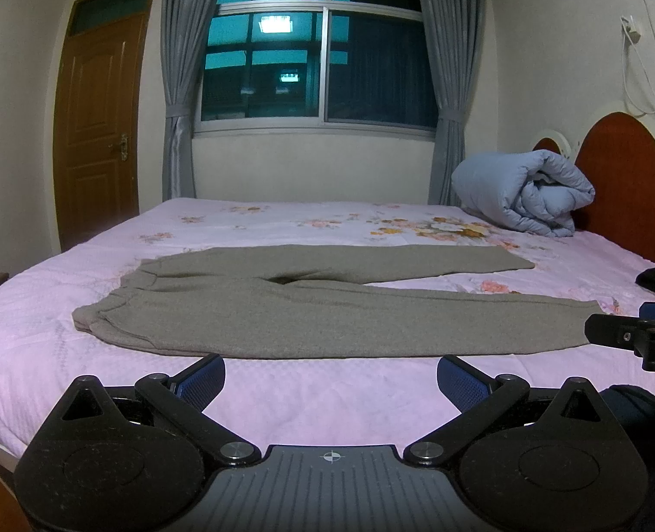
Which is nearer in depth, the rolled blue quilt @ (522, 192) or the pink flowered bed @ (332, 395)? The pink flowered bed is nearer.
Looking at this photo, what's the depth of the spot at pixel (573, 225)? 106.1 centimetres, roughly.
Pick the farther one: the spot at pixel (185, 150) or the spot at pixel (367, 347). The spot at pixel (185, 150) is further away.
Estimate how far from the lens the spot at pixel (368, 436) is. The spot at pixel (368, 436) sits about 23.0 centimetres away.
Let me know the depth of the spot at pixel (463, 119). The camera is 185.3 centimetres from the spot at pixel (463, 119).
